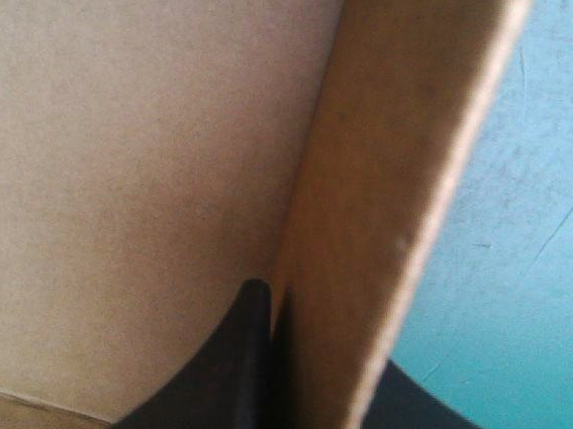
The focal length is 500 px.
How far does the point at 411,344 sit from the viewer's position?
7.74 inches

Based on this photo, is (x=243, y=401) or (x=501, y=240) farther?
(x=501, y=240)

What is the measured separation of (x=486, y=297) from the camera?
194 millimetres

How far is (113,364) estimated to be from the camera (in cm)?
18.4

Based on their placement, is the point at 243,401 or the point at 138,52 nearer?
the point at 243,401

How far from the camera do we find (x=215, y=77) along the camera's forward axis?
160mm

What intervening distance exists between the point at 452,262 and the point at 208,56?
11.5 cm

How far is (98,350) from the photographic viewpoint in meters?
0.182

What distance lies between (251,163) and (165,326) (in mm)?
67

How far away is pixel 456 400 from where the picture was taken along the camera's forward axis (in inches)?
8.06

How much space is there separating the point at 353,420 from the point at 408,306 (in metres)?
0.129

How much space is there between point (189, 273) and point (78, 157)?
5.4 cm

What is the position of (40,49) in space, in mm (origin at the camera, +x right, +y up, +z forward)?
(-76, 51, 153)

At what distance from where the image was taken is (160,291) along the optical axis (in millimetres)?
178

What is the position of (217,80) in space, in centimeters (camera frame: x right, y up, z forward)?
(-2.2, 4.4, 16.1)

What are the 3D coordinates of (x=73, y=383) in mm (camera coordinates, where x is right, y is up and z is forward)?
(-77, -61, 185)

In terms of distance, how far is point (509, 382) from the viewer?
0.672 feet

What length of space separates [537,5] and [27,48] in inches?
6.54

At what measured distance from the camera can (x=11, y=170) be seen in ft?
0.532

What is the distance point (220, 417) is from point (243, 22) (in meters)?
0.125
